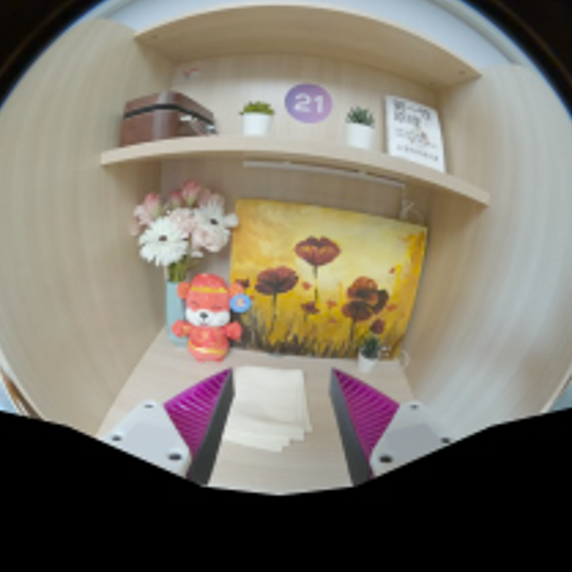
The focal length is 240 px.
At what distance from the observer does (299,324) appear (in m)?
0.610

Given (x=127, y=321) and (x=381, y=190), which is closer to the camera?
(x=127, y=321)

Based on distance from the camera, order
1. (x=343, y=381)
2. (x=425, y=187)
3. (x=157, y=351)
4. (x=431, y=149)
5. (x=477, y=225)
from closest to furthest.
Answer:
(x=343, y=381) < (x=477, y=225) < (x=431, y=149) < (x=425, y=187) < (x=157, y=351)

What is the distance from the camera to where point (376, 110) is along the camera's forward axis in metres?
0.438

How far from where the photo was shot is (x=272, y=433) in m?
0.396

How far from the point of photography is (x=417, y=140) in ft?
1.346

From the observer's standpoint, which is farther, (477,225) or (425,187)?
(425,187)

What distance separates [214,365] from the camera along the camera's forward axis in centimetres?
57.9

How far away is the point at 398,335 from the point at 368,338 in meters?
0.097

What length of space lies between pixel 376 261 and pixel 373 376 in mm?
307

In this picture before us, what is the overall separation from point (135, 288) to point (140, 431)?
1.793 ft

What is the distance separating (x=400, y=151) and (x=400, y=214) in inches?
6.73

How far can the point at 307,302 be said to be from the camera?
59.2cm

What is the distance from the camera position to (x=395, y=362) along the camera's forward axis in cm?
63.7

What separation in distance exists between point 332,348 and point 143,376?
50.5 centimetres

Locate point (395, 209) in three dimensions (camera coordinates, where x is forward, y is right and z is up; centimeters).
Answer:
(55.0, 28.3, 19.5)

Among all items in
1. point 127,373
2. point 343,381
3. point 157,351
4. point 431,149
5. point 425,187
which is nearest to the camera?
point 343,381

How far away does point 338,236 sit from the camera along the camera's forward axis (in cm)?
54.4

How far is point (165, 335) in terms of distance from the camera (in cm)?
65.2

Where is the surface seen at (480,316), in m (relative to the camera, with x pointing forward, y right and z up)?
(0.333, 0.366, -0.060)

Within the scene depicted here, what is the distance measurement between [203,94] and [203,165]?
20.2 centimetres

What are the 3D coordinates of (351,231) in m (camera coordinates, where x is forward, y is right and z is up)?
(0.538, 0.155, 0.128)

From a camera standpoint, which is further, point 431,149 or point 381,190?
point 381,190
